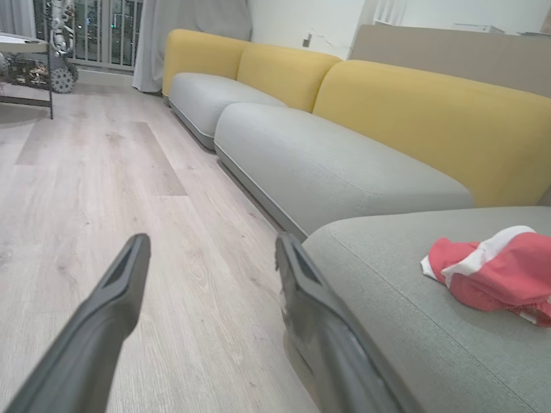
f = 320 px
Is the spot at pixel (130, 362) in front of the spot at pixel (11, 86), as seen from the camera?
Yes
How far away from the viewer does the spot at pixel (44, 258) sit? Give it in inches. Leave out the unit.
32.2
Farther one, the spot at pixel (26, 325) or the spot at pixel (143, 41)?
spot at pixel (143, 41)
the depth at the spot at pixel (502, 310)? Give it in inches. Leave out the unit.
20.0
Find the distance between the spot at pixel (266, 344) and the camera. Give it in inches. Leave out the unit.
30.9
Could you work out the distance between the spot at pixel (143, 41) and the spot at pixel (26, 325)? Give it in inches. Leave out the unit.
126.5
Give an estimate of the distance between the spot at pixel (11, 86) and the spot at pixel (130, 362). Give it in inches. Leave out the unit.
114.9
